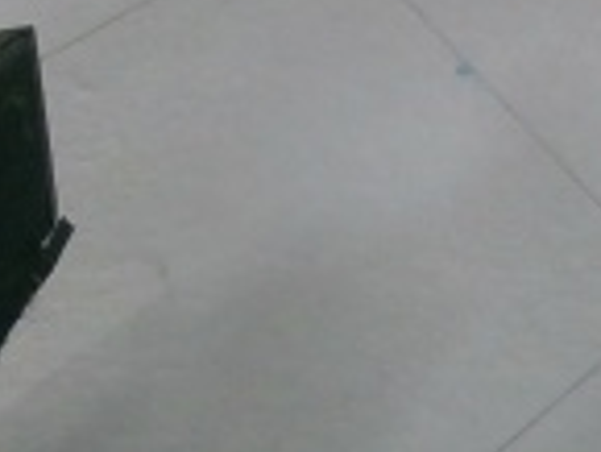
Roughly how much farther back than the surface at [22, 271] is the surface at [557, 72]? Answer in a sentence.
The surface at [557, 72] is more remote from the camera than the surface at [22, 271] by 5.7 cm.
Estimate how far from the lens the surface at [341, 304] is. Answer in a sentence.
The range from the camera to the surface at [341, 304] is 13.7 cm.
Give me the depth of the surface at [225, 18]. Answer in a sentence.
The z-distance from the camera to the surface at [225, 18] is 15.6 cm.
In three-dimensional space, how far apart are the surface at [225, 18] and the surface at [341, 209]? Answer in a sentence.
The segment joining the surface at [225, 18] and the surface at [341, 209] has a length of 4.1 cm.
